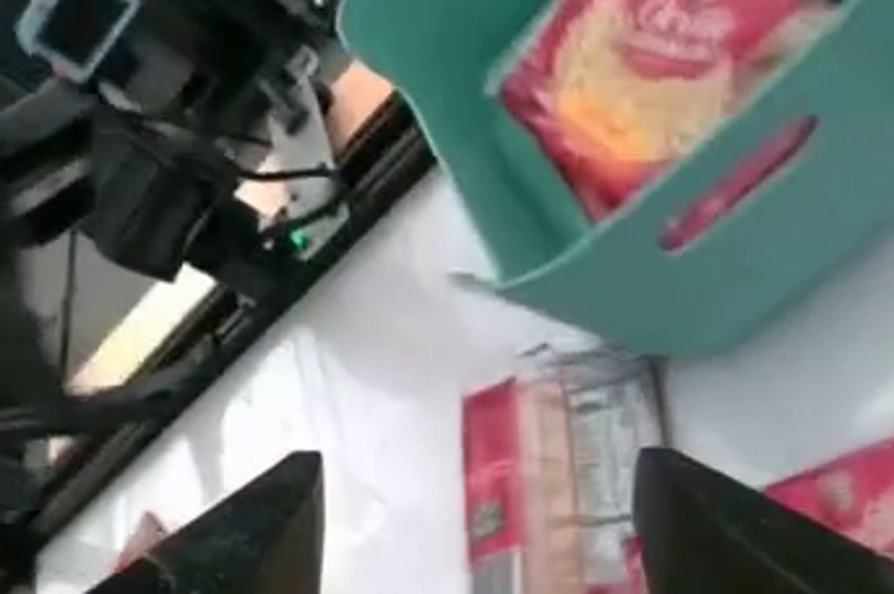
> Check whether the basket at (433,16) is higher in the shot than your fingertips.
yes
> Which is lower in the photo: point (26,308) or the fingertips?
the fingertips
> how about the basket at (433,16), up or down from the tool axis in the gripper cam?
up
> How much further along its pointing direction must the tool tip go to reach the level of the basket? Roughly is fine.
39 cm
